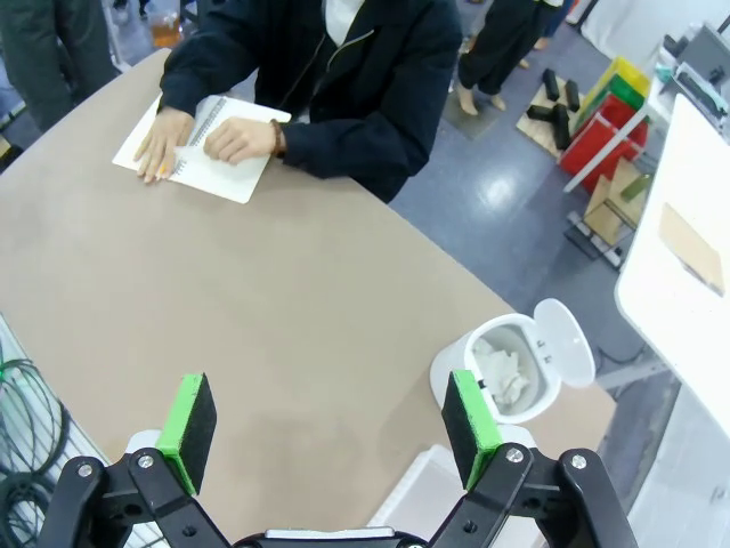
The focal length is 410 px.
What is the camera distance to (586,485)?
0.078 m

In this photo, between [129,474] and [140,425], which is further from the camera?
[140,425]

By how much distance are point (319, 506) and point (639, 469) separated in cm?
173.8

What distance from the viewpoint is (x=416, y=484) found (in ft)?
1.726

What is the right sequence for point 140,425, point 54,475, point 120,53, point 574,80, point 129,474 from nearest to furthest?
point 129,474, point 140,425, point 54,475, point 120,53, point 574,80

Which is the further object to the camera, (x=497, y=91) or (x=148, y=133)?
(x=497, y=91)

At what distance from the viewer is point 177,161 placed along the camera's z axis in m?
0.652

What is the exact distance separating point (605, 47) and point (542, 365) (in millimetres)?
3573

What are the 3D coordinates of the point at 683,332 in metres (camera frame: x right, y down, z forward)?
(0.716, 0.108, 0.733)

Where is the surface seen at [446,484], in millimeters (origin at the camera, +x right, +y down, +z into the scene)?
(115, 284, 535)

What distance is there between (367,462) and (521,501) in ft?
1.629

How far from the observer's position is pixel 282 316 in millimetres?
596

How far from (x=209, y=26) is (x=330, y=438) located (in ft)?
2.498

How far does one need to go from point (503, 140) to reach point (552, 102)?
0.592 meters

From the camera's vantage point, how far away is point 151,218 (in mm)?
611

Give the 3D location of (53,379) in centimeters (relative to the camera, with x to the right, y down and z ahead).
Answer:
(-47.7, 14.4, 49.2)

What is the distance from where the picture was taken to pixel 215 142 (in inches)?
23.00

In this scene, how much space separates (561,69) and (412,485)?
296.3 cm

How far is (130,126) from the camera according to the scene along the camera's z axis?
2.180 ft

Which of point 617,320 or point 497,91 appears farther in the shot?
point 497,91

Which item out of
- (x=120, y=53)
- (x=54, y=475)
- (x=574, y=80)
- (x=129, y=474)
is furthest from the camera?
(x=574, y=80)

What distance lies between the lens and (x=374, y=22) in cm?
57.9

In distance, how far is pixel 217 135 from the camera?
584 mm
